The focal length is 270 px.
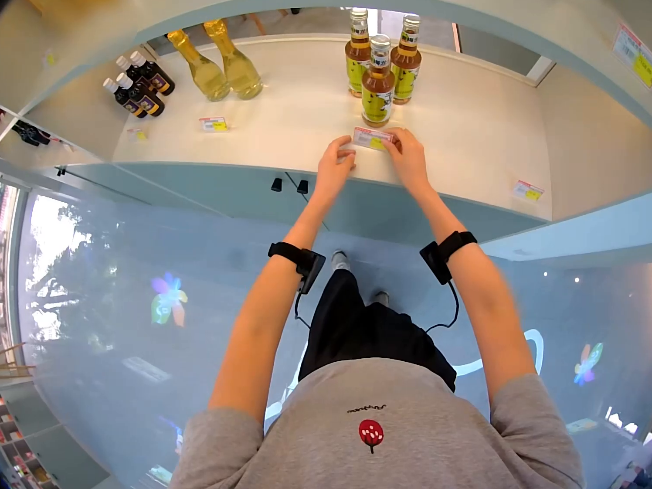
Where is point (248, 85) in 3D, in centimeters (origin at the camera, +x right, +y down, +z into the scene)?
(-17.4, -34.7, 49.7)

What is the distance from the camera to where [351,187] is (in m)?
1.017

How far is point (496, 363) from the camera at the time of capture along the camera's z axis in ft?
0.796

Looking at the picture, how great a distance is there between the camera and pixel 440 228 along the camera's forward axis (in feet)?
1.263

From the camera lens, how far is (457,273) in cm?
35.5

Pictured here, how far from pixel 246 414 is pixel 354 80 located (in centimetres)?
53.9

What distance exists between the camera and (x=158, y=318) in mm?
5138

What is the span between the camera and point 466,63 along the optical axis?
466 mm

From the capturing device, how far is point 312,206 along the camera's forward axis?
40.5 cm

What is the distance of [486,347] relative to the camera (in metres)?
0.271

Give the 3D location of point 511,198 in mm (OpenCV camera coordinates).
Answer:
(379, -94, 449)

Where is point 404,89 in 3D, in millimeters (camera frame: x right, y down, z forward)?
(150, -305, 446)

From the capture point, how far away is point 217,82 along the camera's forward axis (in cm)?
51.6
